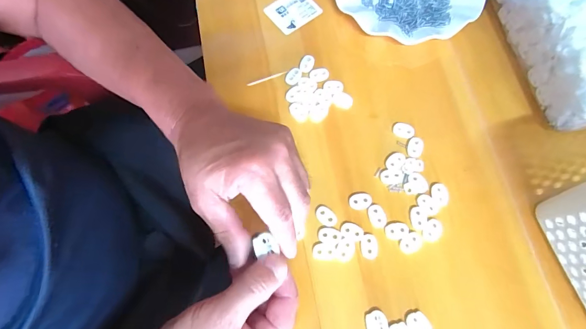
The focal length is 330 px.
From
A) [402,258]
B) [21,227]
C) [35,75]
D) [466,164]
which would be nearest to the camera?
[21,227]

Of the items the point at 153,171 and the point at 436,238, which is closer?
the point at 436,238

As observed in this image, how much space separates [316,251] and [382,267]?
2.58 inches

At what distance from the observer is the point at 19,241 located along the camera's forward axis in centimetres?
25.7

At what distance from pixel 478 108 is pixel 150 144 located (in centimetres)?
38.9

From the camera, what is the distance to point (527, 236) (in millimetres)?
338

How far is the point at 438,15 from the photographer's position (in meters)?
0.405

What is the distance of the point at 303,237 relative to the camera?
13.15 inches

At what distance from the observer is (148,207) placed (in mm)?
409

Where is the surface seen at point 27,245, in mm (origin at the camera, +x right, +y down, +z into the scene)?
(-207, 64, 261)

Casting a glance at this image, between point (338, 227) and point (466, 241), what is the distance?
0.131m

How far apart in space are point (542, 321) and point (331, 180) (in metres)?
0.238

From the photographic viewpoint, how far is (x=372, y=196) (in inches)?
13.64

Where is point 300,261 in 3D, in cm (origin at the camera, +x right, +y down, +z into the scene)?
(0.7, 9.6, 32.9)

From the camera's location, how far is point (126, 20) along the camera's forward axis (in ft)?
1.012

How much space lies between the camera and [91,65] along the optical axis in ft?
1.016

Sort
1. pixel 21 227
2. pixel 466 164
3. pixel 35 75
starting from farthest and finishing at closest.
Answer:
1. pixel 35 75
2. pixel 466 164
3. pixel 21 227

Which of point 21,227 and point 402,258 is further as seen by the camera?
point 402,258

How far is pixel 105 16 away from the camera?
29.7 centimetres

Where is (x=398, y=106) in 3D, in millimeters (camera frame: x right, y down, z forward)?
(121, -67, 383)

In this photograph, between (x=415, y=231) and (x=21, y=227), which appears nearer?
(x=21, y=227)

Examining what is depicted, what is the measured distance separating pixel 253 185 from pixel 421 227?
7.61 inches

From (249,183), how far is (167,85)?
0.117 m
